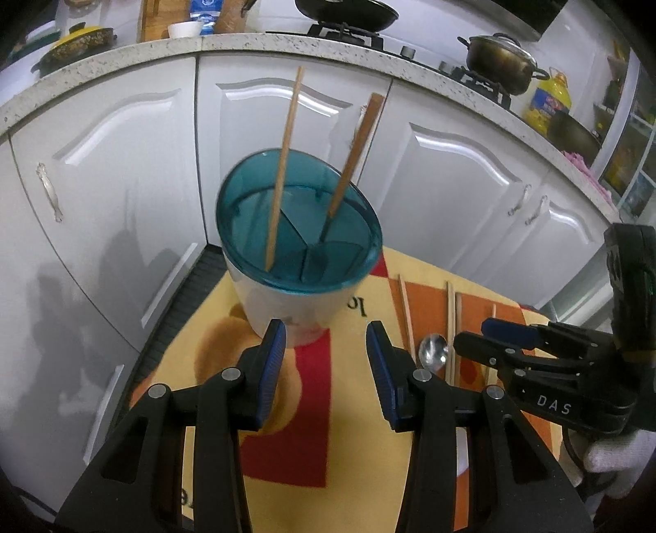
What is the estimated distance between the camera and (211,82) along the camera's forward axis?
43.3 centimetres

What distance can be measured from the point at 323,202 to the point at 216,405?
187mm

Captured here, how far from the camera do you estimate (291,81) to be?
1.383 feet

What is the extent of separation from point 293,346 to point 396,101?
488 millimetres

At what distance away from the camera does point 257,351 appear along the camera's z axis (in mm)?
93

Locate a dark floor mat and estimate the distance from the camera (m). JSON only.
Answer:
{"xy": [183, 304], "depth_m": 0.731}

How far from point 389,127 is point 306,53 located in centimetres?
23.7

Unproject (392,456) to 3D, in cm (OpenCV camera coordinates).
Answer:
(6.2, 17.2, 17.7)

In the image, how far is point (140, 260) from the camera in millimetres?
494

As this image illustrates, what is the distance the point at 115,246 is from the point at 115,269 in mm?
53

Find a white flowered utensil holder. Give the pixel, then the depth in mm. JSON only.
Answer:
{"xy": [294, 311], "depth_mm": 163}

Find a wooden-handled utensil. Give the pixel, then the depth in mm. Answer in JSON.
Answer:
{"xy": [355, 156], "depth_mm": 185}

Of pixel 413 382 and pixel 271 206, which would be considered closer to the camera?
pixel 413 382

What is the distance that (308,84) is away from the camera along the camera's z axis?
42.3 centimetres

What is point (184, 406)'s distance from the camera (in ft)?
0.213

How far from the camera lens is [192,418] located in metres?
0.064

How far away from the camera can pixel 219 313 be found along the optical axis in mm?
242

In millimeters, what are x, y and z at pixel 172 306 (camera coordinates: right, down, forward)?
(-496, 125, 712)

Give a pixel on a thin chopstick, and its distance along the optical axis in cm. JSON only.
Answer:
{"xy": [283, 164], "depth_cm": 18.8}

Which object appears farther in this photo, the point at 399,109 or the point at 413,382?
the point at 399,109

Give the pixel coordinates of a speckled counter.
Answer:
[287,45]

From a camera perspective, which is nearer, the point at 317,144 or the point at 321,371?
the point at 321,371
